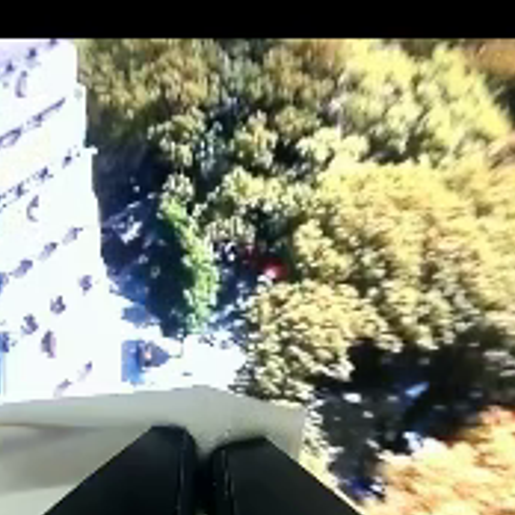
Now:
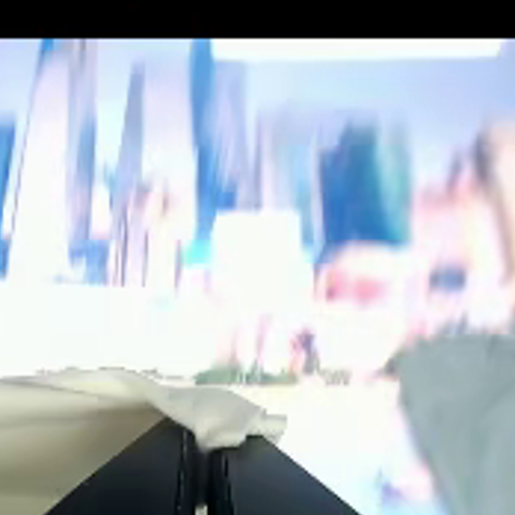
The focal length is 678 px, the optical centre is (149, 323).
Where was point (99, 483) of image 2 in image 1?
on the gripper
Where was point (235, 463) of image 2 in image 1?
on the gripper
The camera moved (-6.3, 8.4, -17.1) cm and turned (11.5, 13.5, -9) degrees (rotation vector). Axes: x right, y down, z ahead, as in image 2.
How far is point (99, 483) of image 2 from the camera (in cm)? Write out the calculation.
Match in image 1: it moves with the camera, so can't triangulate
Estimated depth: about 11.9 cm
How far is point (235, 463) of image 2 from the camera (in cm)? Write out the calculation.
Match in image 1: it moves with the camera, so can't triangulate
Estimated depth: about 13.5 cm
